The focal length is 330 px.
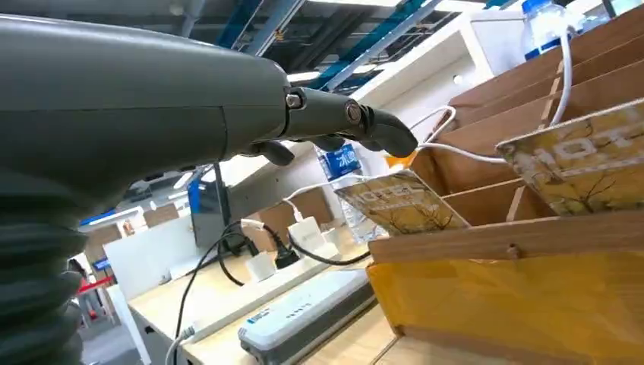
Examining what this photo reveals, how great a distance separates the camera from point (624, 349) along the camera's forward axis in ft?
0.402

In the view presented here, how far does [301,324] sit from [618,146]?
232mm

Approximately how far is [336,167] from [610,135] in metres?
0.464

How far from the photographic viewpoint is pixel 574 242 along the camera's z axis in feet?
0.407

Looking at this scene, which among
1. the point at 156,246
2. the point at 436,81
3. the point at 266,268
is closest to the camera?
the point at 266,268

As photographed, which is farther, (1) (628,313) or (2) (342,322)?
(2) (342,322)

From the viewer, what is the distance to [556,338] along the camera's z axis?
0.141 meters

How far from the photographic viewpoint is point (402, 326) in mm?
219

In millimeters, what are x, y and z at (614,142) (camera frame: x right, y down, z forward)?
(81, -12, 90)

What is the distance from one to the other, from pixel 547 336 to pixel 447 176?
0.153 metres

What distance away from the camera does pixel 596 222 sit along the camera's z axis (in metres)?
0.116

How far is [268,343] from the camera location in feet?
0.811

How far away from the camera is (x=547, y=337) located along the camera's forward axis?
0.470ft

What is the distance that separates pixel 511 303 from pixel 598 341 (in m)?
0.033

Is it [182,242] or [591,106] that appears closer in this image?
[591,106]

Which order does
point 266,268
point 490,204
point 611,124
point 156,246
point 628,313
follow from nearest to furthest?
point 611,124 → point 628,313 → point 490,204 → point 266,268 → point 156,246

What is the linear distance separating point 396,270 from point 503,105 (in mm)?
147

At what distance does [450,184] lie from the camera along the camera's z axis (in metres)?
0.277

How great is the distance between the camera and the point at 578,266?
12.5 centimetres

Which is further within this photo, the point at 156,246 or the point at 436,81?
the point at 156,246

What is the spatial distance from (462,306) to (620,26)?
197mm

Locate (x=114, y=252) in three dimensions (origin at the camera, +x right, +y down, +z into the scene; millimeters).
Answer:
(-829, 265, 1257)

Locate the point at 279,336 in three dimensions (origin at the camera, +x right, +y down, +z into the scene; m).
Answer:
(-0.036, 0.118, 0.250)
